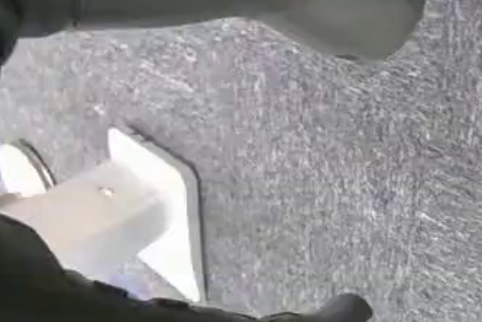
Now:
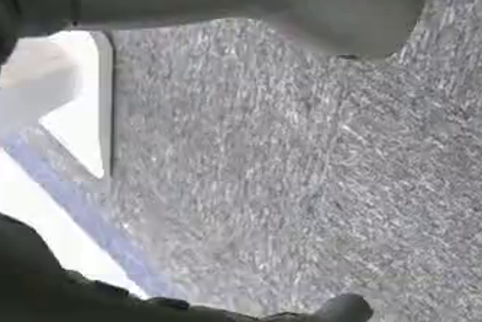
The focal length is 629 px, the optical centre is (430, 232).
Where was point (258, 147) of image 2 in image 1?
[340, 248]
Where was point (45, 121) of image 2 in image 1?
[143, 254]
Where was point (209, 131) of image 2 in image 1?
[292, 241]
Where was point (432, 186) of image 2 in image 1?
out of view
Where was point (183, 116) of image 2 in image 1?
[266, 231]
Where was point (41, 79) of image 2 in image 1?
[136, 218]
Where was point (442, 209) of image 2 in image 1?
out of view
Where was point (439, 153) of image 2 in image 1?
out of view
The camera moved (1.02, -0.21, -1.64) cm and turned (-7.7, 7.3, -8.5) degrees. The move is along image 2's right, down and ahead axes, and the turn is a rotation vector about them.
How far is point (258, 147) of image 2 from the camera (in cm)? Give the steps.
In image 1: (340, 248)
Lens distortion: small
With the camera's turn undone = (340, 248) rotated by (7.7, -7.3, 8.5) degrees = (260, 143)
Parallax in y = 143 − 147 = -4 px, too small to triangulate
Estimated depth ≈ 96.5 cm
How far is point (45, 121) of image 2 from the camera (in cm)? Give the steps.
In image 1: (143, 254)
Lens distortion: small
With the camera's turn undone = (143, 254) rotated by (7.7, -7.3, 8.5) degrees = (43, 115)
Parallax in y = 115 − 121 = -6 px, too small to triangulate
Estimated depth ≈ 131.5 cm
